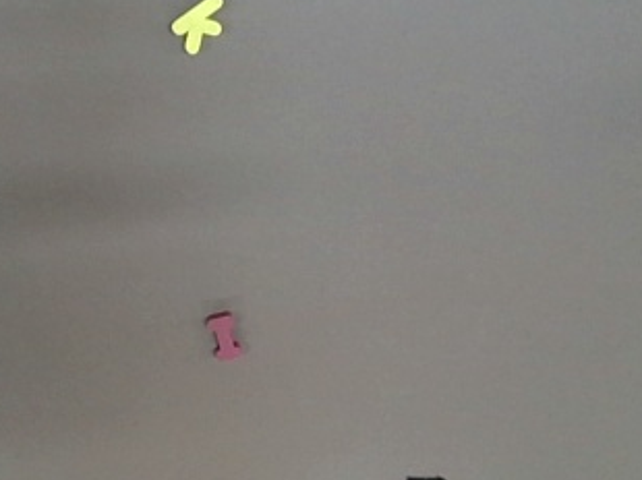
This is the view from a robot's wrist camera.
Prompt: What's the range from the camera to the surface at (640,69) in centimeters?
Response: 51 cm, roughly.

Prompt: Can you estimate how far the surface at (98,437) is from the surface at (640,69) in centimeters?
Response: About 43 cm, straight-line.

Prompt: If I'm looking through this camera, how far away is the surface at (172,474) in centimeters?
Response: About 57 cm.

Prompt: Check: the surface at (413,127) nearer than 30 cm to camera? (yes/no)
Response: No.

